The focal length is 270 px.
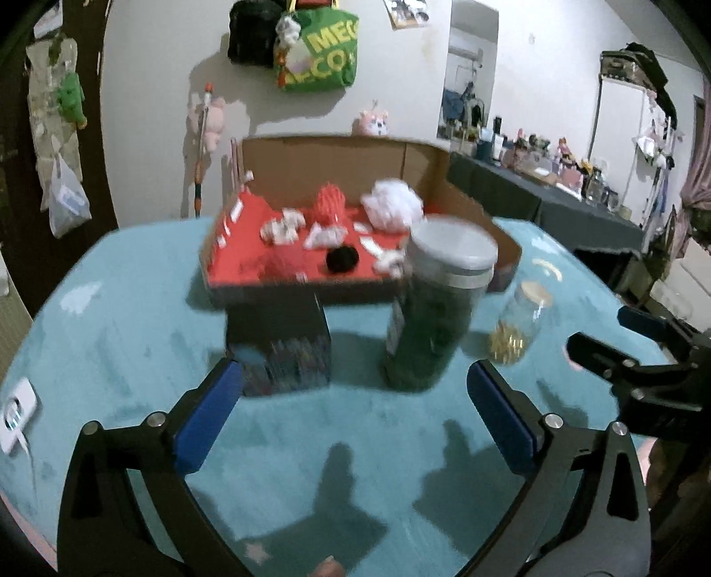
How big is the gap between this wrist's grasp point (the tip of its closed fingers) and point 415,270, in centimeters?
6.0

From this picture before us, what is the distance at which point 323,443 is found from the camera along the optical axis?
16.7cm

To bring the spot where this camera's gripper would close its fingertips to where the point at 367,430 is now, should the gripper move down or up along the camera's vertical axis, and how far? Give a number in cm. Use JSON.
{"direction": "down", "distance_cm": 7.1}

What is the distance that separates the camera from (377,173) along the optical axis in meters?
0.46

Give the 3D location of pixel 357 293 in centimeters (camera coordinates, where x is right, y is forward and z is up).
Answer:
(0.4, 27.3, -1.0)

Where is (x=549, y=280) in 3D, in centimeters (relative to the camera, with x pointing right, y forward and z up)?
(31.8, 36.5, 0.5)

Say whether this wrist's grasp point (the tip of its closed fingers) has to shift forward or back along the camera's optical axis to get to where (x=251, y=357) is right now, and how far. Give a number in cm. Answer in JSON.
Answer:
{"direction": "forward", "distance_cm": 2.9}

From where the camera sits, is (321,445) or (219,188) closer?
(321,445)

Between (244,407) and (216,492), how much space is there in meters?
0.07

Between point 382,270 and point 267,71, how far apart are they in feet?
3.68

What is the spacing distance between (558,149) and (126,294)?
200.8 centimetres

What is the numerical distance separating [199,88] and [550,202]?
57.86 inches

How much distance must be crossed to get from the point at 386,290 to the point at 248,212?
0.25 metres

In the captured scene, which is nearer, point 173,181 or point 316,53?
point 316,53

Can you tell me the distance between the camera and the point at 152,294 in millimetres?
266

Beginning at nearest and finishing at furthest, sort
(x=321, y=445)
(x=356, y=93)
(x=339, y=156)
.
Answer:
(x=321, y=445), (x=339, y=156), (x=356, y=93)

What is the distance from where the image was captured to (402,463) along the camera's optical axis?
0.513 feet

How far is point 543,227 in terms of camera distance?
763mm

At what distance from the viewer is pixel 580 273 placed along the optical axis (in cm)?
39.8

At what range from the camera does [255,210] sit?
40.5 cm

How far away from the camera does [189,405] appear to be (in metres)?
0.07

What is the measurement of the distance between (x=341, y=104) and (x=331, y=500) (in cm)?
129.4

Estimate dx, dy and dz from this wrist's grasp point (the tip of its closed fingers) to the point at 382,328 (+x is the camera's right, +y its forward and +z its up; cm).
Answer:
(2.9, 13.2, -0.9)

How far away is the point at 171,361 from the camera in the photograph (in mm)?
200

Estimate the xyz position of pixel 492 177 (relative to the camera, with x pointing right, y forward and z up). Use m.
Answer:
(0.561, 0.950, 0.428)

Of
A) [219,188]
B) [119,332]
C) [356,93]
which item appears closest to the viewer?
[119,332]
